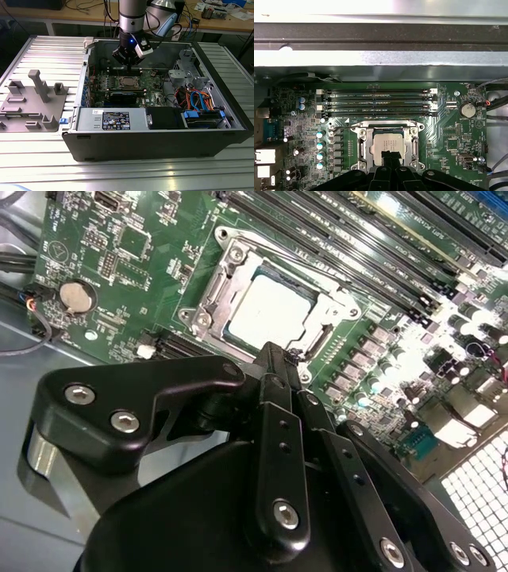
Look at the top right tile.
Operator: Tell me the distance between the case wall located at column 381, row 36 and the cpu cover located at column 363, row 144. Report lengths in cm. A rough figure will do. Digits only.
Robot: 17
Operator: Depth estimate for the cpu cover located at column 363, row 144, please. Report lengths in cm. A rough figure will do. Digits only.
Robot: 21
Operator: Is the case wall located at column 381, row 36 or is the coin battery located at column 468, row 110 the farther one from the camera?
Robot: coin battery
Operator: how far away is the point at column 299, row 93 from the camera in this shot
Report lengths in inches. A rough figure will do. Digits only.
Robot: 8
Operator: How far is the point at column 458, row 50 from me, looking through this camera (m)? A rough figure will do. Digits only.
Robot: 0.07
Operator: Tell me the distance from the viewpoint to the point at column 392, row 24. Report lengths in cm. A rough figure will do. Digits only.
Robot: 7
